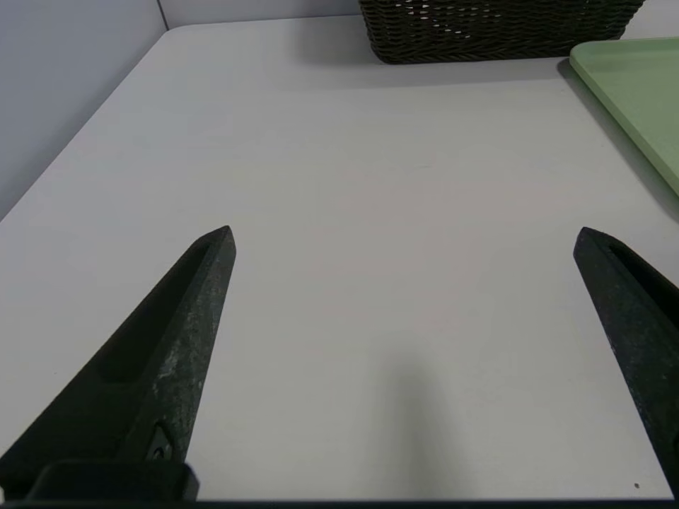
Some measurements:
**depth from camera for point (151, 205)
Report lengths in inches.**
12.2 in.

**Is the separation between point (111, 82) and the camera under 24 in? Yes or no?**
Yes.

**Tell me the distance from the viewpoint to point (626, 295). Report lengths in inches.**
3.6 in.

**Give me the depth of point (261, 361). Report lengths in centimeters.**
21.4 cm.

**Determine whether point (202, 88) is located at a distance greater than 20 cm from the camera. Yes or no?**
Yes.

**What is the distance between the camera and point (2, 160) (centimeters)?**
32.9 cm.

